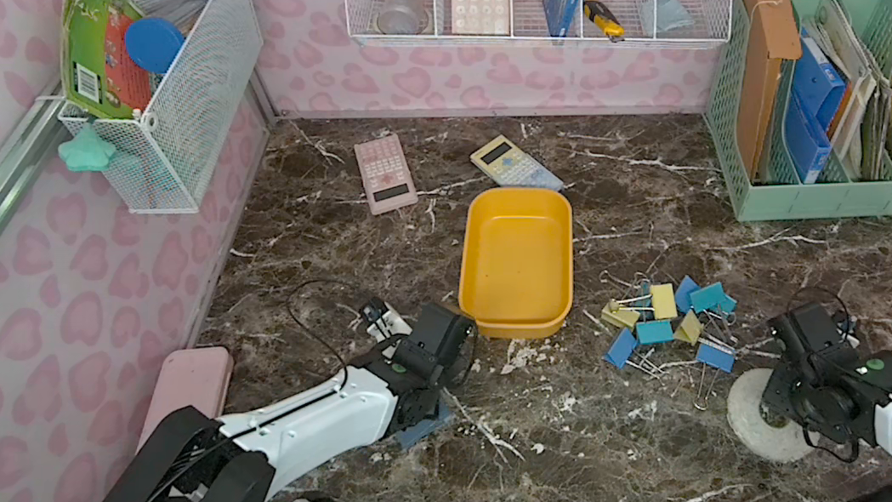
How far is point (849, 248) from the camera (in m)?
1.036
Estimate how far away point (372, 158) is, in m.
1.144
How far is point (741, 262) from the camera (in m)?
1.021
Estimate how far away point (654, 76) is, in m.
1.217
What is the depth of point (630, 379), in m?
0.899
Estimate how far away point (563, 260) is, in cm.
97.1
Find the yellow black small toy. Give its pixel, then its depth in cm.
(595, 10), 98.0 cm
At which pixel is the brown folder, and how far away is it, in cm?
(769, 36), 85.5 cm
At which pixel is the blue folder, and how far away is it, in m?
(816, 91), 0.984 m
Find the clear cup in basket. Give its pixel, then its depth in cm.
(394, 20), 98.0 cm
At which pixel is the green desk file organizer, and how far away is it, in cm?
(824, 103), 97.5 cm
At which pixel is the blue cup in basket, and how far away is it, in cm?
(663, 14), 103.4 cm
